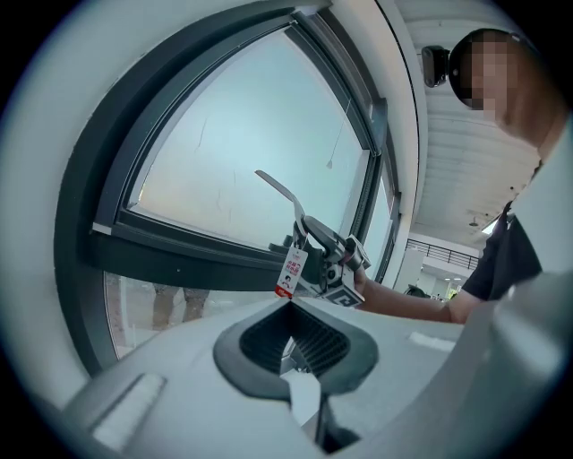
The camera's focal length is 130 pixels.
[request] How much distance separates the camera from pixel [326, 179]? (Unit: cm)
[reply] 51.7
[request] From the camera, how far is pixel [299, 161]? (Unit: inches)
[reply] 15.9
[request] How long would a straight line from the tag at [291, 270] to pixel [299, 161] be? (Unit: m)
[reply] 0.337
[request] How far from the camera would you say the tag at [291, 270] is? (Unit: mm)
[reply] 239
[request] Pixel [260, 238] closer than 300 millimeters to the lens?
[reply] no
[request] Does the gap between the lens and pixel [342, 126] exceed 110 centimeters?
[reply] no
